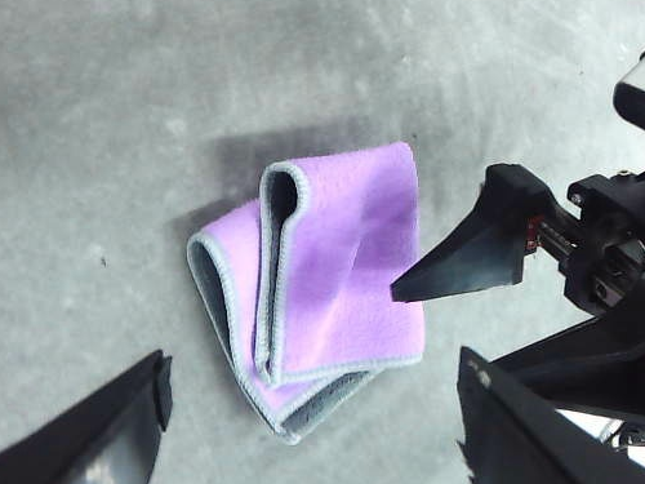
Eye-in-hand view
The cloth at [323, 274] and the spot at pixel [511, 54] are twenty-eight centimetres apart.
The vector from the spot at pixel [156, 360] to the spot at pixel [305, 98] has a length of twenty-three centimetres.
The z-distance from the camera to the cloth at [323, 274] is thirty centimetres.
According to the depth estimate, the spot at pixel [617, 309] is twenty centimetres from the camera.
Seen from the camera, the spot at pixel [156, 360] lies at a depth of twelve centimetres.
